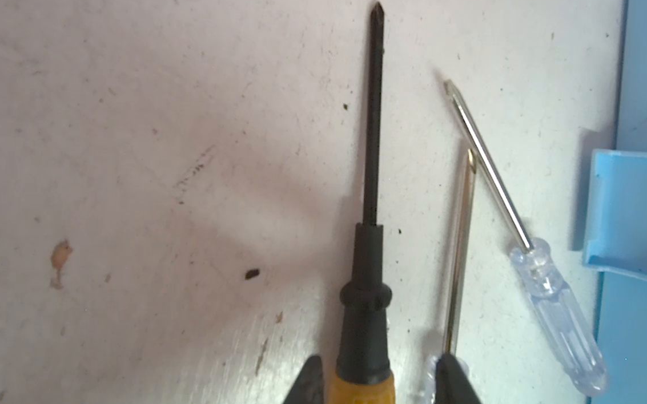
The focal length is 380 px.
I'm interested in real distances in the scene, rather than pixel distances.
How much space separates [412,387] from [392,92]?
0.323 feet

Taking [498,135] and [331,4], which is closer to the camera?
[331,4]

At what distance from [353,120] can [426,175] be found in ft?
0.107

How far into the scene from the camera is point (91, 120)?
10.1 cm

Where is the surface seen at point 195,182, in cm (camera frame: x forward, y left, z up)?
(10.9, 3.4, 0.6)

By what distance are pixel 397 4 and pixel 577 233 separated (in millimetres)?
123

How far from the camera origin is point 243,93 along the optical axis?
11.0cm

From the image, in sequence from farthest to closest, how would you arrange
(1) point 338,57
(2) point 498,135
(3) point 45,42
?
1. (2) point 498,135
2. (1) point 338,57
3. (3) point 45,42

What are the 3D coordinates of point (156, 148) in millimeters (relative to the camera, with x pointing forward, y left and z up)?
(106, 42, 14)

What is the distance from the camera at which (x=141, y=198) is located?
0.349ft

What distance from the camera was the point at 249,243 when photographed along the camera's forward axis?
11.6 centimetres

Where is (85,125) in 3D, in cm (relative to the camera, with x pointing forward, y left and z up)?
(10.0, 5.6, 1.8)

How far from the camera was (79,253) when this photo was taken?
104 mm

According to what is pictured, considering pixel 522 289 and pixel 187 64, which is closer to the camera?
pixel 187 64

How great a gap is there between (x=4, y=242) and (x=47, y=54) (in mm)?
41

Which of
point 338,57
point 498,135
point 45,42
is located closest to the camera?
point 45,42

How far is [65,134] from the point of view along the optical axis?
9.9cm

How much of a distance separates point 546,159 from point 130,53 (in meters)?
0.151

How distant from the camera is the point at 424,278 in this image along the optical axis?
0.450 ft

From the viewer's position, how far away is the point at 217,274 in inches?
4.52

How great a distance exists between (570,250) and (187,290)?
6.03 inches

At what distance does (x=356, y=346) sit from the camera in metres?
0.118

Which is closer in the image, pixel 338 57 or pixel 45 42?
pixel 45 42
